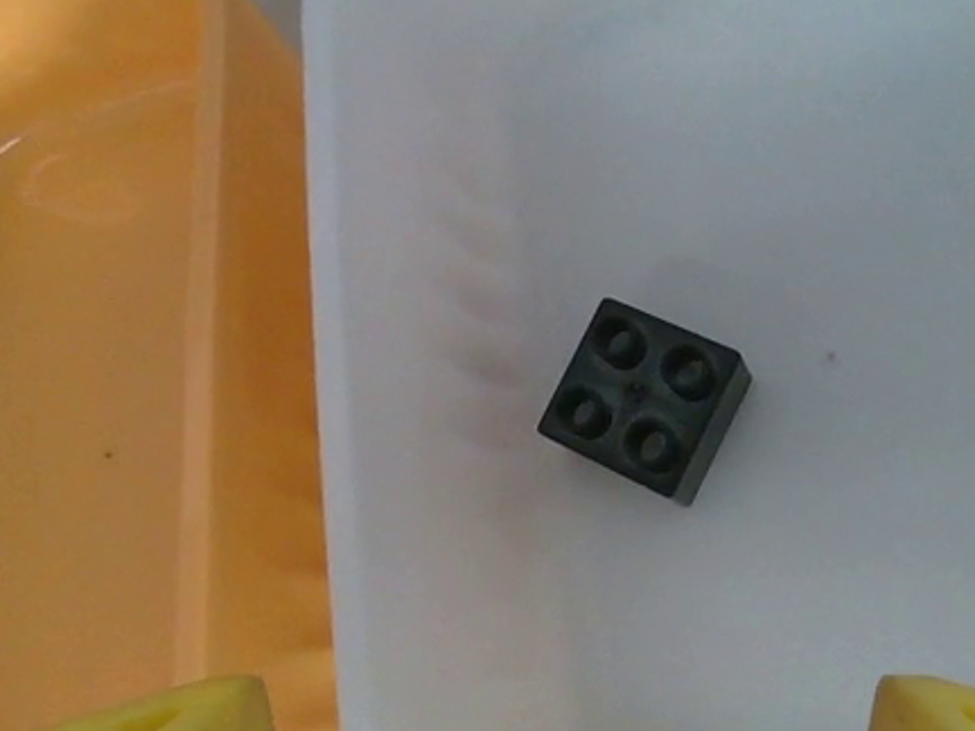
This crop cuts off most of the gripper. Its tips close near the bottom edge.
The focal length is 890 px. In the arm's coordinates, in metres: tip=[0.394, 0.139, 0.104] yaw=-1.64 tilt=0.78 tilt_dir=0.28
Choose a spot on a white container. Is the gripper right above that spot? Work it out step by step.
White container: pixel (387, 513)
Where the gripper would land: (719, 680)
Offset right in the image ≈ -0.042 m
Offset up in the image ≈ 0.028 m
Image right, in the arm's axes = (cos(yaw), sin(yaw)) = (cos(-1.64), sin(-1.64)) = (-0.069, -0.998)
Image up, in the arm's axes = (-sin(yaw), cos(yaw)) = (0.998, -0.069)
Move = offset right × image right + offset up × image up = -0.042 × (-0.069, -0.998) + 0.028 × (0.998, -0.069) = (0.031, 0.040) m
Target = tip + move = (0.394, 0.139) + (0.031, 0.040) = (0.425, 0.179) m
Distance to move = √(0.031² + 0.040²) = 0.051 m
Lined up (within 0.02 m)? 0.051 ≥ 0.02, so no
